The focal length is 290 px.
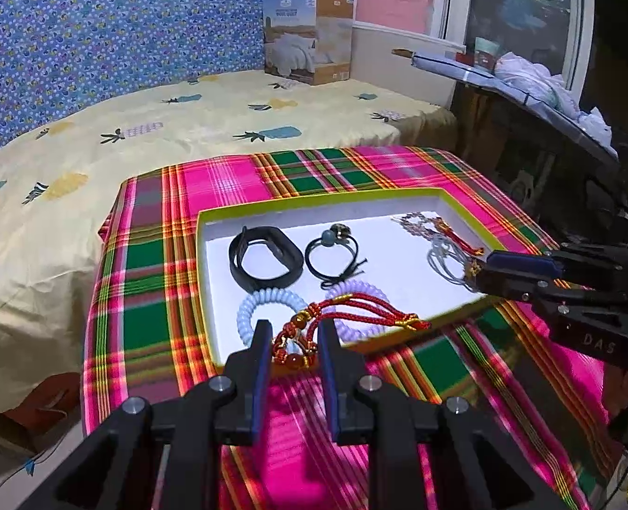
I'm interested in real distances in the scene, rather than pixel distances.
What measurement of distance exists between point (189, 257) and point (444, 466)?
0.240 metres

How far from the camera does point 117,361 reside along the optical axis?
0.510 feet

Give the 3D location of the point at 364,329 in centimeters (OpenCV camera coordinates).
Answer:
(3.7, 5.4, 20.3)

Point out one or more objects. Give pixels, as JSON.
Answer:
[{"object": "red braided cord bracelet", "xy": [344, 315]}]

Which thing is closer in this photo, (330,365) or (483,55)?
(330,365)

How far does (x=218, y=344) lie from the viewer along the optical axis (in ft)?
0.588

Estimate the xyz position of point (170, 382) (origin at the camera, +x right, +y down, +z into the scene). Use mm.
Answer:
(-91, 82, 154)

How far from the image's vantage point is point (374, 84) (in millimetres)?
1338

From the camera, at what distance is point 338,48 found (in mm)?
1208

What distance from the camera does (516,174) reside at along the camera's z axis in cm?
111.9

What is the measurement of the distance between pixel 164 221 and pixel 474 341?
1.038 feet

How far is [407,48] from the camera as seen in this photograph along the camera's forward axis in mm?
1100

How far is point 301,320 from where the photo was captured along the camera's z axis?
13.2cm

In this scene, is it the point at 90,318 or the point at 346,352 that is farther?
the point at 90,318

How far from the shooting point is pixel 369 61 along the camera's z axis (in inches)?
50.26

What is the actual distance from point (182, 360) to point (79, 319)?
1.019 feet

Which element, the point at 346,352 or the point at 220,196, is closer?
the point at 346,352

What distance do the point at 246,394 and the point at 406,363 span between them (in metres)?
0.148
